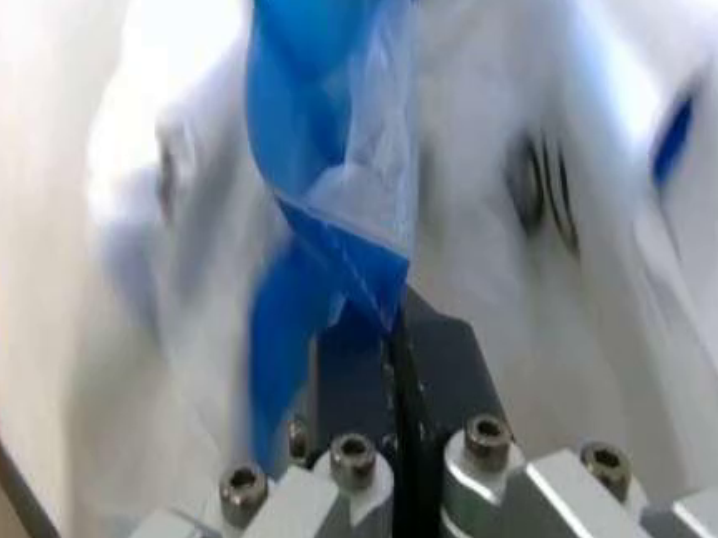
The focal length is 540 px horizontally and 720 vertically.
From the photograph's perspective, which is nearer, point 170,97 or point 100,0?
point 170,97

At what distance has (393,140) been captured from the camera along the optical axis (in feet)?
0.430

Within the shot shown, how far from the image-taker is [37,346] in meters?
0.629

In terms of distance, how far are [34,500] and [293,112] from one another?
2.368 feet

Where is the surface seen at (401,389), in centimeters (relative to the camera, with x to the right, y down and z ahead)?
(0.9, 1.9, 11.3)

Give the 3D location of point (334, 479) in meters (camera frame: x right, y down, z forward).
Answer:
(-0.004, 0.026, 0.088)

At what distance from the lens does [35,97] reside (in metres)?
0.575

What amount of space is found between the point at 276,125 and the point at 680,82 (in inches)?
5.28

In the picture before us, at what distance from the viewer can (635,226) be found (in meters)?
0.172

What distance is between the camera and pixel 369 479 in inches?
3.47

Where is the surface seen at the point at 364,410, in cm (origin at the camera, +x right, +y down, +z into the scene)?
(0.1, 2.0, 10.3)

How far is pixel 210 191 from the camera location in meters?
0.241

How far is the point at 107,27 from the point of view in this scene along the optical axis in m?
0.454

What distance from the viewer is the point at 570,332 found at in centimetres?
19.7

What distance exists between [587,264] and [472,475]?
0.386 ft

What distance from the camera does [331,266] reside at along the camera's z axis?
0.126 m

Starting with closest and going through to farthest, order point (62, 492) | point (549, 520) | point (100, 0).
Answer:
point (549, 520), point (100, 0), point (62, 492)

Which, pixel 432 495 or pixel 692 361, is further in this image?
pixel 692 361

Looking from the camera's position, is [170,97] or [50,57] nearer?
[170,97]

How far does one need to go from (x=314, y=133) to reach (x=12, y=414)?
0.775m

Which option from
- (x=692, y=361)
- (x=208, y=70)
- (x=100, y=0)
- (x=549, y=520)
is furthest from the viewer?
(x=100, y=0)

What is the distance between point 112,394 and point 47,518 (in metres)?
0.258

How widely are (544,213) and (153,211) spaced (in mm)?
166
